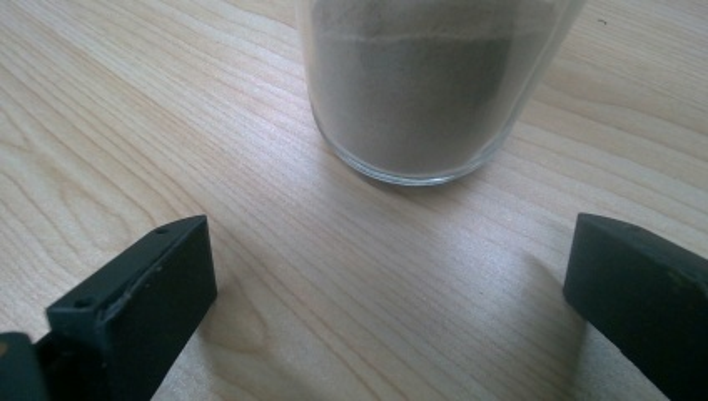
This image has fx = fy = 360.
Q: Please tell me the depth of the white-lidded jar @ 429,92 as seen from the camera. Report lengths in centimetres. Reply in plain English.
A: The z-distance from the camera to the white-lidded jar @ 429,92 is 9 centimetres.
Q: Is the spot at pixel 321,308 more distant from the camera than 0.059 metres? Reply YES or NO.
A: YES
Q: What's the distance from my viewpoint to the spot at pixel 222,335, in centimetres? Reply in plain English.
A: The estimated depth of the spot at pixel 222,335 from the camera is 12 centimetres.
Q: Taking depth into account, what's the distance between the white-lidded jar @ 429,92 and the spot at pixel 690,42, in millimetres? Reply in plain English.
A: The distance separating the white-lidded jar @ 429,92 and the spot at pixel 690,42 is roughly 181 millimetres.
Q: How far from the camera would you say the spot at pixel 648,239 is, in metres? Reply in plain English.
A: The distance between the lens and the spot at pixel 648,239 is 0.08 metres.
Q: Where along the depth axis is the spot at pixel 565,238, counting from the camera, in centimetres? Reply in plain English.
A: The camera sees the spot at pixel 565,238 at a depth of 13 centimetres.
